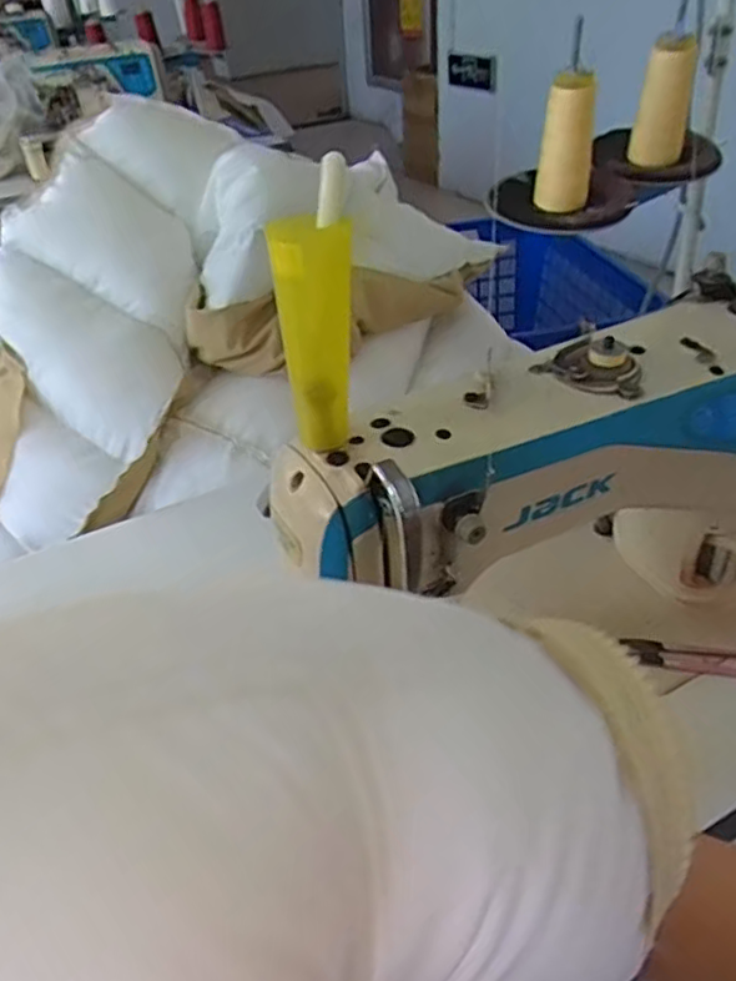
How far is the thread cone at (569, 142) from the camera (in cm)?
64.9
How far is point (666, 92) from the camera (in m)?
0.69
